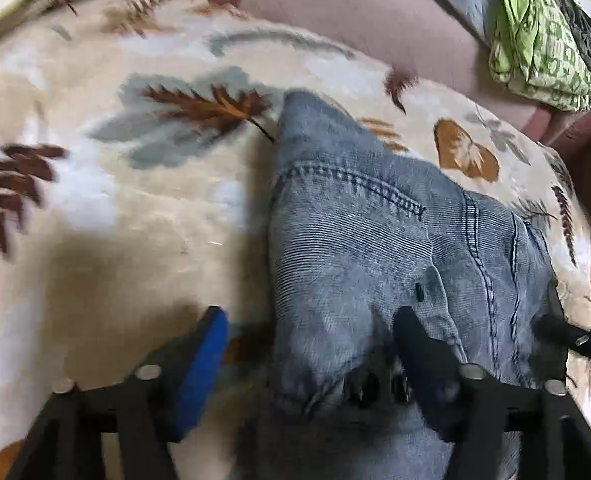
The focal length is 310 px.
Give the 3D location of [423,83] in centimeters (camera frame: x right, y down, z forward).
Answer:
(20.8, -25.6, 42.6)

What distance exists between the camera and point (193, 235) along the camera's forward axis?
15.7 cm

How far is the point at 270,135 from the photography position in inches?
8.56

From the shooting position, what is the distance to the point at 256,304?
0.15m

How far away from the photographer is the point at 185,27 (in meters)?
0.28

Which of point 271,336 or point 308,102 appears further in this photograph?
point 308,102

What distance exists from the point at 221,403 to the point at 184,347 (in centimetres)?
5.5

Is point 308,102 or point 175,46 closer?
point 308,102

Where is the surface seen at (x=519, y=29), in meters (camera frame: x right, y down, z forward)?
(0.366, -0.346, 0.316)

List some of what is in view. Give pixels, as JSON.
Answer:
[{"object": "green patterned cloth", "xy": [550, 48]}]

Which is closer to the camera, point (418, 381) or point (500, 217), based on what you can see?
point (418, 381)

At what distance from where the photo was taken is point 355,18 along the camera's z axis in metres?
0.39

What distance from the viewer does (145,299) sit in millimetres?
133

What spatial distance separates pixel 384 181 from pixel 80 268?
0.524 feet

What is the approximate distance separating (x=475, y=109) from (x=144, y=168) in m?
0.53

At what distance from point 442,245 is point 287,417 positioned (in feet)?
0.39

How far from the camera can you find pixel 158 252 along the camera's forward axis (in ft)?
0.48

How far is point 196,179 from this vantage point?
0.17m
